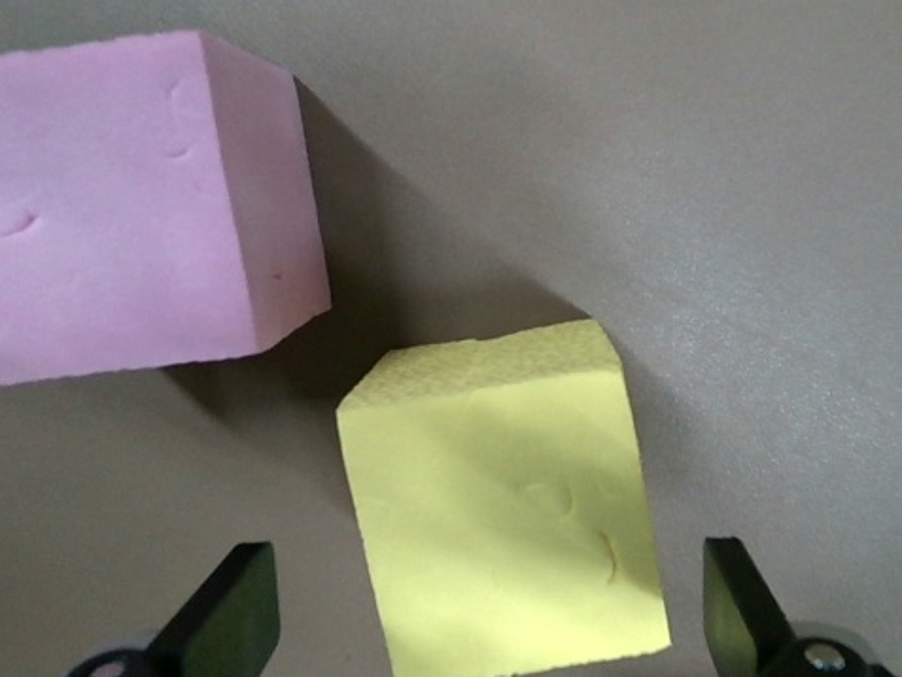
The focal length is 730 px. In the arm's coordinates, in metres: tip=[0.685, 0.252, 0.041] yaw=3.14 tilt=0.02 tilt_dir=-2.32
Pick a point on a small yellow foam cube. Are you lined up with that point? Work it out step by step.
Small yellow foam cube: pixel (502, 502)
Where the gripper would land: (491, 549)
Error right in the image ≈ 0.004 m
Error up in the image ≈ 0.017 m
Image right, in the arm's axes = (cos(yaw), sin(yaw)) = (cos(3.14), sin(3.14)) = (-1.000, 0.002)
Image up, in the arm's axes = (-sin(yaw), cos(yaw)) = (-0.002, -1.000)
Move = error right * image right + error up * image up = 0.004 * (-1.000, 0.002) + 0.017 * (-0.002, -1.000) = (-0.004, -0.017) m
Goal = tip + move = (0.685, 0.252) + (-0.004, -0.017) = (0.681, 0.235) m
Length of the move = sqrt((-0.004)^2 + (-0.017)^2) = 0.017 m
Lined up (within 0.02 m)? 0.017 < 0.02, so yes
